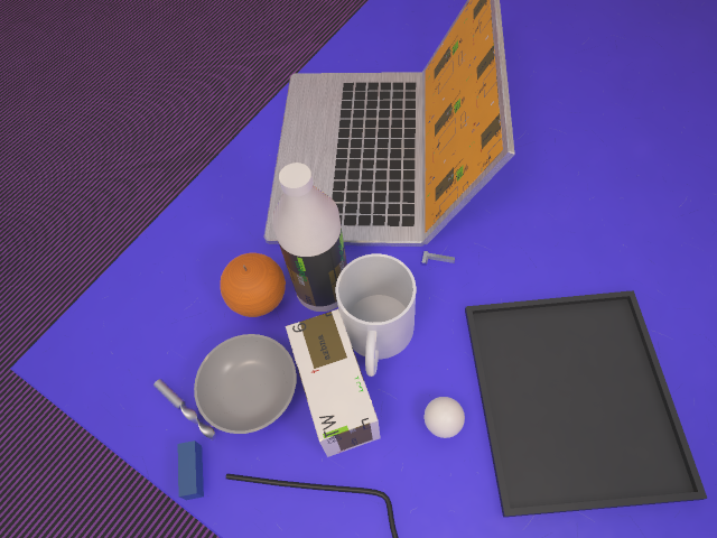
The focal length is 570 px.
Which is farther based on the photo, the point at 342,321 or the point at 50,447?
the point at 50,447

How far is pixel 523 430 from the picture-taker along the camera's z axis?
0.613 m

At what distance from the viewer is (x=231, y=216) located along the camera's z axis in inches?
30.79

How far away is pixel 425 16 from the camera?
0.963m

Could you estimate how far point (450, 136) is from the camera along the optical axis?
71.7cm

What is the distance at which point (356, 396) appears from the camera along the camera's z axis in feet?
1.870

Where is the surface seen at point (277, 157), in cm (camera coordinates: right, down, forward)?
(-11.6, -15.9, 81.5)

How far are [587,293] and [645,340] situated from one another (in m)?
0.084

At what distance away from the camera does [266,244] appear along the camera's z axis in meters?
0.756

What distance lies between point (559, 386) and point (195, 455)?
40.3cm

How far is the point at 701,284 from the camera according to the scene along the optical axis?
68.8 centimetres

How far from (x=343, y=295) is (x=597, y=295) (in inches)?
11.92

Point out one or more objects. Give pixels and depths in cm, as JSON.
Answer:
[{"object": "bottle", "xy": [309, 238], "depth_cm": 56.4}, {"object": "bowl", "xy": [244, 383], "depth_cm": 65.8}, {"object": "mug", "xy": [376, 300], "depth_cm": 70.0}]

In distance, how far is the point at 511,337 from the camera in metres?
0.666

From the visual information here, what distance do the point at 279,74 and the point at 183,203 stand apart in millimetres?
1597

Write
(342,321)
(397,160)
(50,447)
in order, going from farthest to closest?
(50,447) > (397,160) > (342,321)

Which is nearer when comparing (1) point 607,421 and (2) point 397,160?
(1) point 607,421

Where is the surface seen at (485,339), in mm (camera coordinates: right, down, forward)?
(149, 82, 668)
